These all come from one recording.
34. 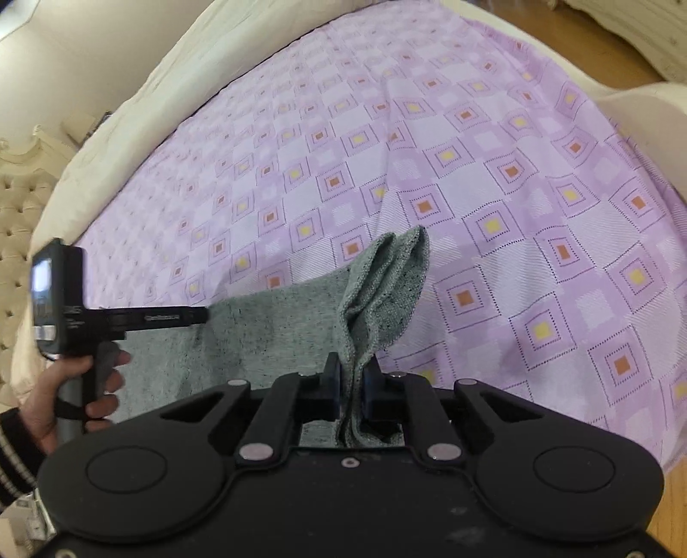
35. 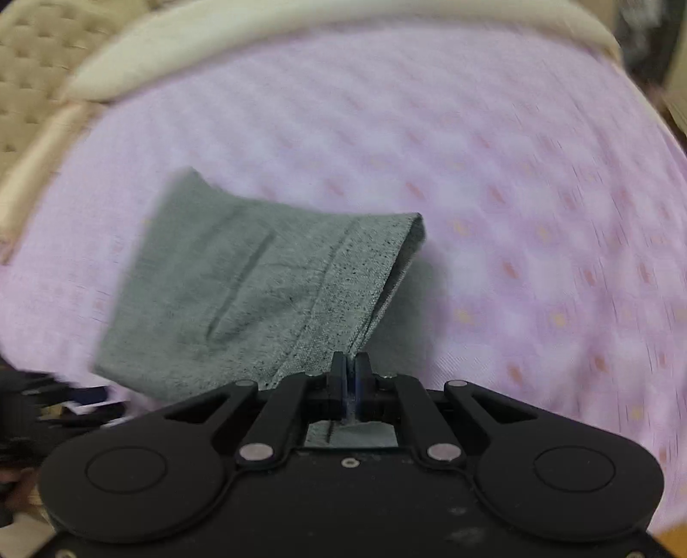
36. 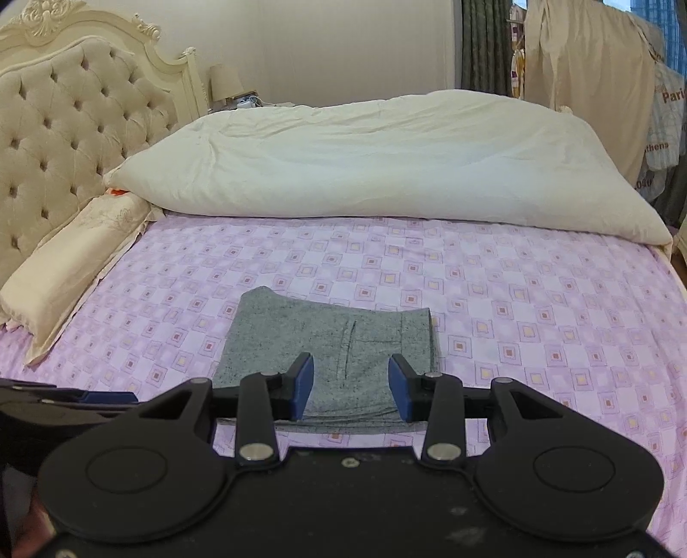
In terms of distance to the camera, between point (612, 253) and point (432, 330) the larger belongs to point (612, 253).
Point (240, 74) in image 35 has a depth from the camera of 471 mm.
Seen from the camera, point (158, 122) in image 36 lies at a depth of 1039 mm.
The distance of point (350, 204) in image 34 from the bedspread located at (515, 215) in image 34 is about 160 mm.
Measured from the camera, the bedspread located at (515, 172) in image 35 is 264 mm away.
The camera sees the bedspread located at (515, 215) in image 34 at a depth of 231 mm.
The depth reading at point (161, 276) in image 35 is 240 mm.
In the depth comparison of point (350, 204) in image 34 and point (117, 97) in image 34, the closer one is point (350, 204) in image 34.
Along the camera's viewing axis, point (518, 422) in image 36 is 63 mm out.
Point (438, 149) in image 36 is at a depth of 791 mm.
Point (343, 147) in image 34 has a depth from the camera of 354 mm.
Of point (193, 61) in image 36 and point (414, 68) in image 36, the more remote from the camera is point (414, 68) in image 36.
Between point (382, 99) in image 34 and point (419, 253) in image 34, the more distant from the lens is point (382, 99) in image 34.
